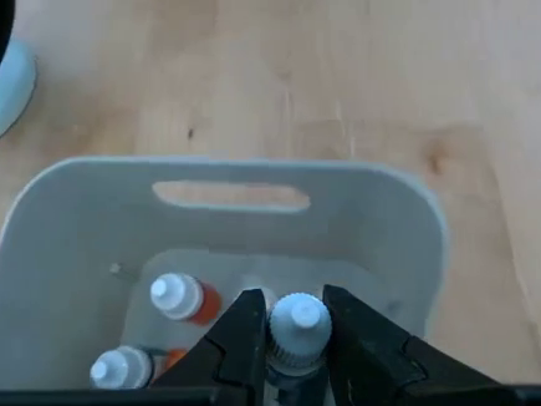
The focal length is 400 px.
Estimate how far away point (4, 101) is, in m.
0.269
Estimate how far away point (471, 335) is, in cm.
16.5
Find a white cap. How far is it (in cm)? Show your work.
Pixel: (122, 365)
Edge pixels: (91, 368), (152, 368)
Size in the image = 152 - 91 = 61 px
Actual size ≈ 2.2 cm
Depth = focal length × actual size / size in the image = 400 × 2.2 / 61 = 14.4 cm
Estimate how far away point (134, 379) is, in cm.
14.7
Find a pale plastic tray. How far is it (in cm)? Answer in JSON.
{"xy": [95, 236], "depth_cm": 16.9}
